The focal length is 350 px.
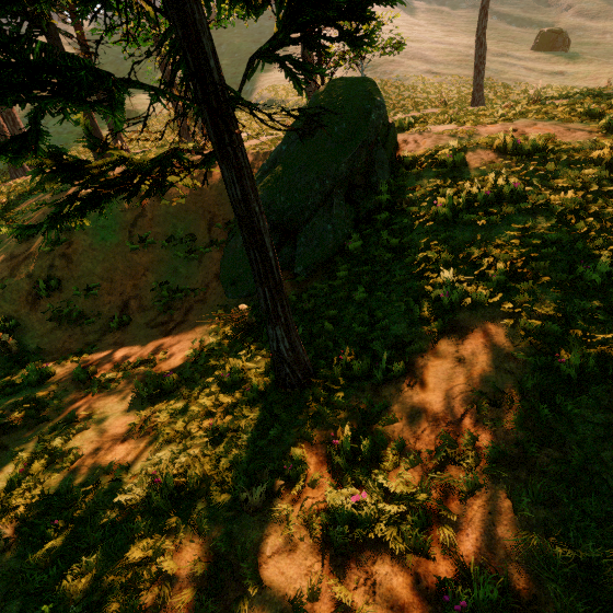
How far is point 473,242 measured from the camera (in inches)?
267

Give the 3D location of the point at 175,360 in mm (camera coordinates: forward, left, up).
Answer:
(7904, 2893, -1193)

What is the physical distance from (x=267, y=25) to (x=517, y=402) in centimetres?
6469

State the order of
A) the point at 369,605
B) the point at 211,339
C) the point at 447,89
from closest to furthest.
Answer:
the point at 369,605, the point at 211,339, the point at 447,89

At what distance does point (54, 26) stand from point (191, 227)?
1602 cm

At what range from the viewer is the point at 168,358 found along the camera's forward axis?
8070mm

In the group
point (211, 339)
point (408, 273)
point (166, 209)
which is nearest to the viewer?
point (408, 273)

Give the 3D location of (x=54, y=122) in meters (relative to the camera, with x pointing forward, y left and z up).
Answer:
(34.95, 25.01, 18.35)

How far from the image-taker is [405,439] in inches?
178

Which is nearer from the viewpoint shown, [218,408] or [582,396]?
[582,396]

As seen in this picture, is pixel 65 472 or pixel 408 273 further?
pixel 408 273

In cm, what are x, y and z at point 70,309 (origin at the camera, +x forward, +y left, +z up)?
(1022, 673, -6)

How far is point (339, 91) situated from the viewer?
919 cm

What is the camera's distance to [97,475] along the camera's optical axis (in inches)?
201

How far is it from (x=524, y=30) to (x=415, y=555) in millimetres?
83379

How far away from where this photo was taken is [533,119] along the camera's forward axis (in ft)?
33.9

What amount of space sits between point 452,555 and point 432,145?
9.78 m

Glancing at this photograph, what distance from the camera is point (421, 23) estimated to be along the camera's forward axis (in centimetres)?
6190

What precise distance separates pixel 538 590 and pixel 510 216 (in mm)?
6064

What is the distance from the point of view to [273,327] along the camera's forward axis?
5645 millimetres

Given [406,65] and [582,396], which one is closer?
[582,396]

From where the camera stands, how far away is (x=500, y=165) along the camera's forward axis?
7926mm

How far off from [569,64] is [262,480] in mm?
49660
